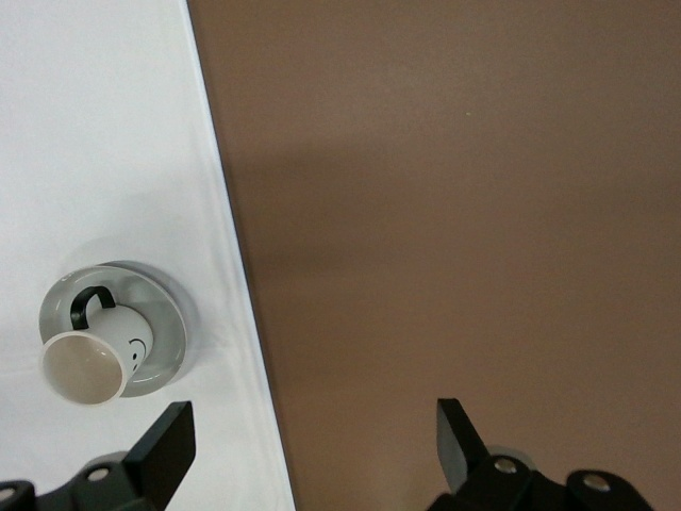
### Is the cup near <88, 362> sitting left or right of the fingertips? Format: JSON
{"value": "left"}

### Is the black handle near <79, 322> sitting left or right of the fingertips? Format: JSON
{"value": "left"}

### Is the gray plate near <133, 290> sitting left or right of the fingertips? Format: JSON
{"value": "left"}

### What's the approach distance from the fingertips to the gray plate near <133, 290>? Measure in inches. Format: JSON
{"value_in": 13.7}

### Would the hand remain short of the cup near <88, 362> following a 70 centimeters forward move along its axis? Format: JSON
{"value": false}

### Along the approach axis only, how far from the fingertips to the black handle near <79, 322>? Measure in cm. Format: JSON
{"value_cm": 28.1}

